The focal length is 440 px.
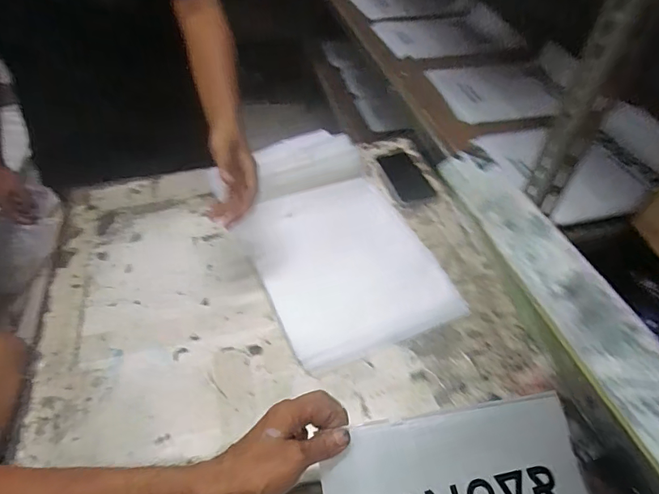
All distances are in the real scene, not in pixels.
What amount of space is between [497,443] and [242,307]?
15.31 inches

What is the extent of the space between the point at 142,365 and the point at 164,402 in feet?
0.23

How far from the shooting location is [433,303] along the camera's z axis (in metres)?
0.65

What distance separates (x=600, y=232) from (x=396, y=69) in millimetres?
669

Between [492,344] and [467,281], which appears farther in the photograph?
[467,281]

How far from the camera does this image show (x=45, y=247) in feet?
5.15

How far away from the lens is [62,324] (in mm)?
632

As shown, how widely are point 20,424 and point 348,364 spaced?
405 mm

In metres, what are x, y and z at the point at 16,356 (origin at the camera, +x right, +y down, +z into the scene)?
(-0.419, 0.146, 0.588)

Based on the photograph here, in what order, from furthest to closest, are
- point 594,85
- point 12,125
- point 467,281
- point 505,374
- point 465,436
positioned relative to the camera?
point 12,125 → point 467,281 → point 505,374 → point 594,85 → point 465,436

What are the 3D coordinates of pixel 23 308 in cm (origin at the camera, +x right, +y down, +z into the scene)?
(-109.1, 21.9, 157.0)

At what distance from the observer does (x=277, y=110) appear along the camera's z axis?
231.9 cm

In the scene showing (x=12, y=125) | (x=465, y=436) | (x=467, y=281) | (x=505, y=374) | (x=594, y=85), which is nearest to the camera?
(x=465, y=436)

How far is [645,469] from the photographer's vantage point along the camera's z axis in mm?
462

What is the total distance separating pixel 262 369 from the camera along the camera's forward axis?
58.3cm

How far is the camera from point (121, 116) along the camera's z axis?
94.8cm

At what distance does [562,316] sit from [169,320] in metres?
0.56

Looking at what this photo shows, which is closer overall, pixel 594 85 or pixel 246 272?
pixel 594 85

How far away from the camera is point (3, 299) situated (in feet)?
5.03

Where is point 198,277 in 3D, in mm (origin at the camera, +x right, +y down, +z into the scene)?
(-208, 49, 695)

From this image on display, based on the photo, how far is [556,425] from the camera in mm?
435

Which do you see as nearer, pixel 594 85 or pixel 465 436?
pixel 465 436

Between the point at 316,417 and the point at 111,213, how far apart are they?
0.59 m
